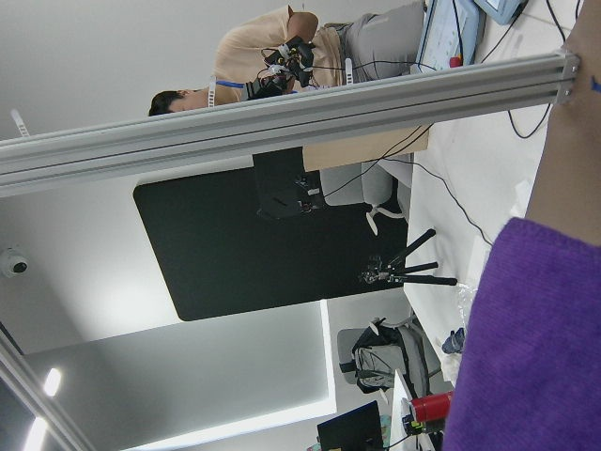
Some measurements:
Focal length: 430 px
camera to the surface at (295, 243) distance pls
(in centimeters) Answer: The camera is 299.4cm from the surface at (295, 243).
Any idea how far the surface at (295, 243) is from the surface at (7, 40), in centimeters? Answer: Best guess: 195.8cm.
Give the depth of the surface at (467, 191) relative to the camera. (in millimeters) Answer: It's roughly 1173mm from the lens.
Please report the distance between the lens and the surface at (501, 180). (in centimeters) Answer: 100.4cm.
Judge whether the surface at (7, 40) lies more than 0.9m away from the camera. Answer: yep
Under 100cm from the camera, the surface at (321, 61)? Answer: nope
